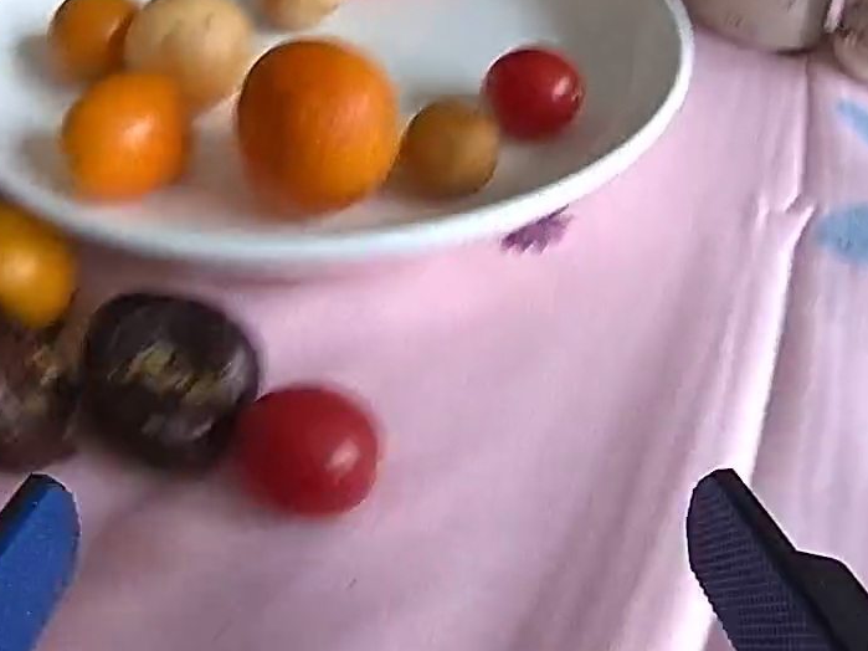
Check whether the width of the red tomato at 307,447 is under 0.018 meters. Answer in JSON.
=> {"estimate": false}
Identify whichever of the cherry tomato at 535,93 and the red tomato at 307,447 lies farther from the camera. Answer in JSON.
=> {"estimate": "cherry tomato"}
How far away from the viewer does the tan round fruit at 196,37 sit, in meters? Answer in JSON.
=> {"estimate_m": 0.234}
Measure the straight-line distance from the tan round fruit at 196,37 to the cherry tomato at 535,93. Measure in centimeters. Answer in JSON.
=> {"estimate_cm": 10.8}
